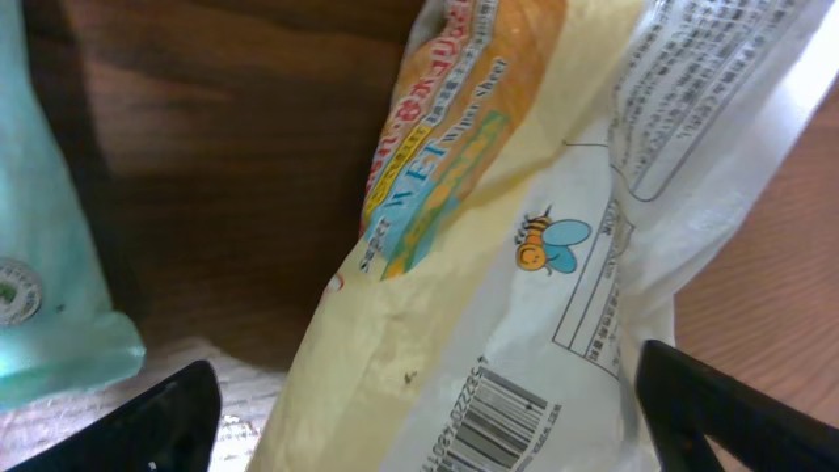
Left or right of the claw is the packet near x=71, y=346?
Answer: Left.
